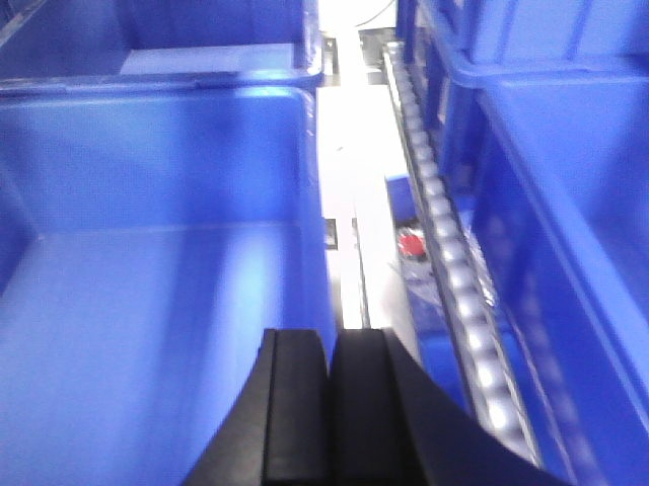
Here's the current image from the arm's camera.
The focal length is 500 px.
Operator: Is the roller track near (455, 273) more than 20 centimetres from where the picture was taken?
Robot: yes
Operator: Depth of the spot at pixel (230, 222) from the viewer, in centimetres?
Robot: Somewhere near 53.6 centimetres.
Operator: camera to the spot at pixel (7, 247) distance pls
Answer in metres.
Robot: It's 0.464 metres away.
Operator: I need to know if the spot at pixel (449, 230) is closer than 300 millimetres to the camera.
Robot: no
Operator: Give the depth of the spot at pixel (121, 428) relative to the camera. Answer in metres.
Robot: Roughly 0.381 metres.
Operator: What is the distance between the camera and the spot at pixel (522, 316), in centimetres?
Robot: I'd say 43.2 centimetres.
